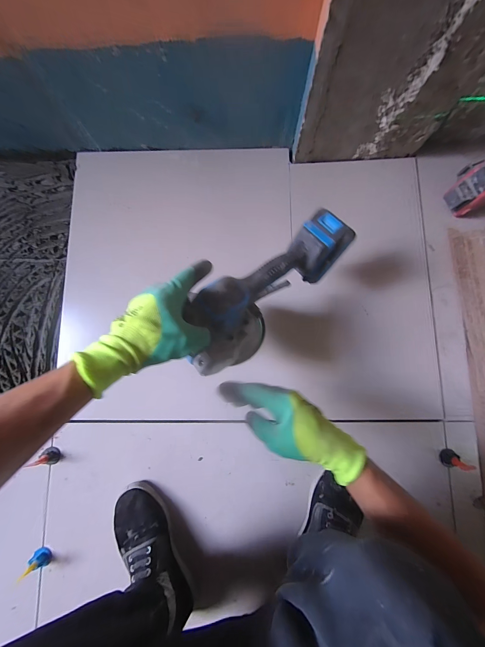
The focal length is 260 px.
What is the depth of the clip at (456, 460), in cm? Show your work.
Edge pixels: (441, 449), (471, 471)
True span ≈ 6.9 cm
Span in the image = √((471 - 441)² + (471 - 449)²) = 37 px
Distance from the camera = focal length × true span / span in the image = 260 × 6.9 / 37 = 48.5 cm
